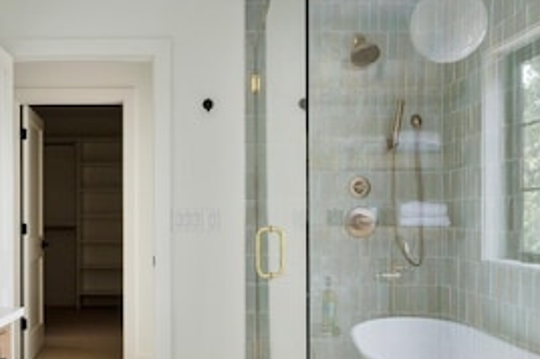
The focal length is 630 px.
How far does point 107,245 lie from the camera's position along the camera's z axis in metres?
7.42

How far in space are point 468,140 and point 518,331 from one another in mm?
634

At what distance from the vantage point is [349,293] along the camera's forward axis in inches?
78.4

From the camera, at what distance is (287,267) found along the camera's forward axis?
2530 mm

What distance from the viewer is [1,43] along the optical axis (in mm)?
3427

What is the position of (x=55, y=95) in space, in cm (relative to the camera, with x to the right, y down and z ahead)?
(-152, -59, 433)

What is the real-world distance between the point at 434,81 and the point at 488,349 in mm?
860

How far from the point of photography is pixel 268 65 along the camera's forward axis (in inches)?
119

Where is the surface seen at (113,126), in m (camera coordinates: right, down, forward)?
(-1.82, -0.61, 7.15)

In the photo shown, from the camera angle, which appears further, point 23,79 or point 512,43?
point 23,79

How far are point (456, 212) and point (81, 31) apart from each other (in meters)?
2.37

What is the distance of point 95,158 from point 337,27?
592 cm

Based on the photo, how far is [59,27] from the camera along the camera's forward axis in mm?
3456

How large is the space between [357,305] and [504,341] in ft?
1.62

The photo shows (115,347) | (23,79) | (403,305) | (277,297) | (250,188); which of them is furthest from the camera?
(115,347)

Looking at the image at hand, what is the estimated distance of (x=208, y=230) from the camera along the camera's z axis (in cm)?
349

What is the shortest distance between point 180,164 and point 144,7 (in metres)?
0.90

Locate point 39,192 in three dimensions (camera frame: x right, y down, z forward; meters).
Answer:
(-1.95, 0.11, 5.10)

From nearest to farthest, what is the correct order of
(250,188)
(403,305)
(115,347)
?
(403,305) → (250,188) → (115,347)

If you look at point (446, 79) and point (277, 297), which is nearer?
point (446, 79)

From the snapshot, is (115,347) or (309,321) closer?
(309,321)

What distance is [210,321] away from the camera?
347 cm

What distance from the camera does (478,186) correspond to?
2.04 meters
